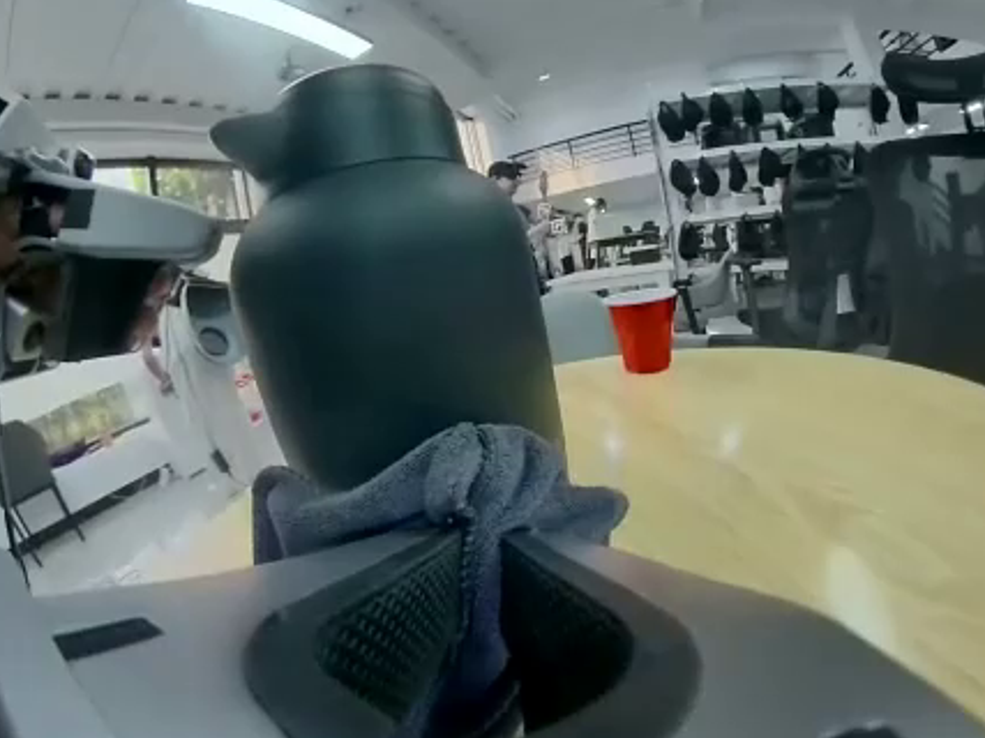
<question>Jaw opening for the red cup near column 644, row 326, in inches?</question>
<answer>2.2</answer>
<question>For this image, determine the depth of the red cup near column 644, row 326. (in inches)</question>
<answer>12.3</answer>
